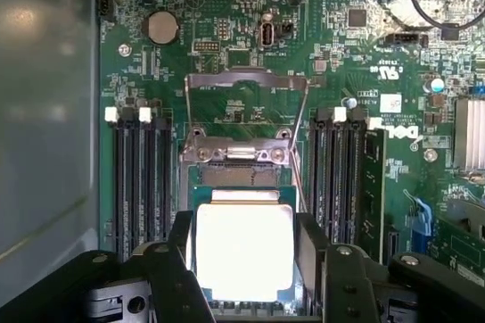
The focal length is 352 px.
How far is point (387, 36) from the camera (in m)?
0.22
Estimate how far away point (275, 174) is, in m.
0.22
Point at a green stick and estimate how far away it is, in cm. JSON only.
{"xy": [372, 190], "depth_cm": 20.3}
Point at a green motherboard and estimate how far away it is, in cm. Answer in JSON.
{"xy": [228, 45], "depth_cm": 22.3}
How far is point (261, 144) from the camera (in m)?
0.22
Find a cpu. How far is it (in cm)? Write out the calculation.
Position in the image: (243, 247)
Endpoints: (244, 190), (244, 301)
Apparent span = 301 - 190 = 111 px
Real span ≈ 4.2 cm
Depth = focal length × real span / apparent span = 352 × 4.2 / 111 = 13.3 cm
